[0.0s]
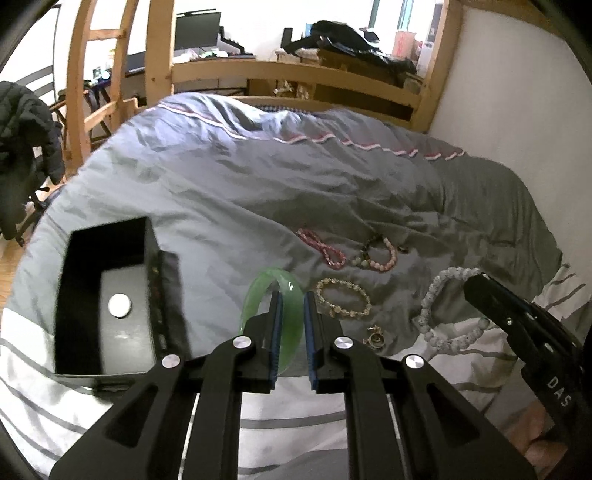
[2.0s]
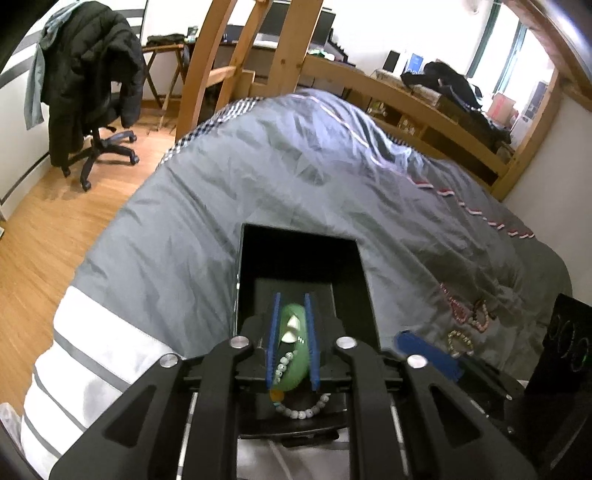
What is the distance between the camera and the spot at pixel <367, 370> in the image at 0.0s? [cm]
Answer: Roughly 6 centimeters.
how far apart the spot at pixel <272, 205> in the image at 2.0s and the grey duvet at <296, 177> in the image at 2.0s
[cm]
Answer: Approximately 7 centimeters.
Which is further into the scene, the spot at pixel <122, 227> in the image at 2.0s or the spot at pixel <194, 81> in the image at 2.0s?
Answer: The spot at pixel <194, 81> in the image at 2.0s is the more distant one.
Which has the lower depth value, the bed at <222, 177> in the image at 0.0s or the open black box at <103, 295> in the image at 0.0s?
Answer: The open black box is in front.
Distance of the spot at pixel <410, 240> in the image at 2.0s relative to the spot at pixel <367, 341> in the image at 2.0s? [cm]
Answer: I'd say 21 centimeters.
